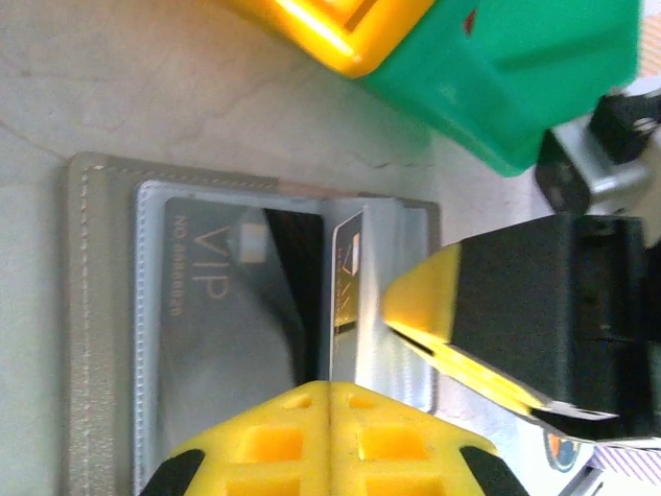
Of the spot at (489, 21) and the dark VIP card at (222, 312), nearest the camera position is the dark VIP card at (222, 312).
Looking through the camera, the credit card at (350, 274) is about 13.9 centimeters away.
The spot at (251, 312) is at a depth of 11.6 centimeters.
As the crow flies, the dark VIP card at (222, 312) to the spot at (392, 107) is 12.0 centimeters.
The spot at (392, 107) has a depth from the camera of 18.0 centimeters.
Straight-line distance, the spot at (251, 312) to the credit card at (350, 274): 3.9 centimeters.
